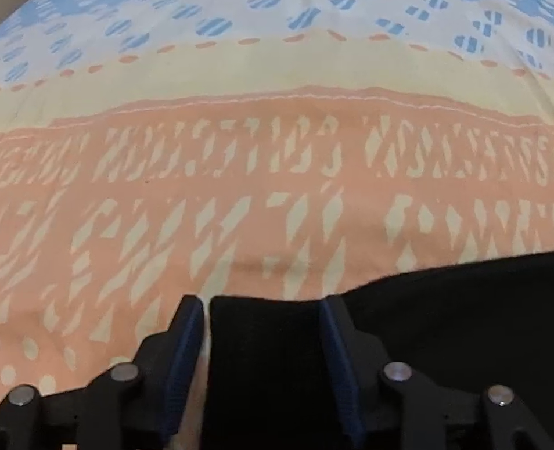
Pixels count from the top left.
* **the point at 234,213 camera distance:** 6.1 inches.
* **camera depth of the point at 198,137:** 7.2 inches.
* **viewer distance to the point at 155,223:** 6.0 inches.
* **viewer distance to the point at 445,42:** 9.4 inches.
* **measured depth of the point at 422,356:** 4.3 inches.
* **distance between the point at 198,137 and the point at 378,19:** 7.5 inches.
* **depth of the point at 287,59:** 8.6 inches.
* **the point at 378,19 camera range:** 9.9 inches.
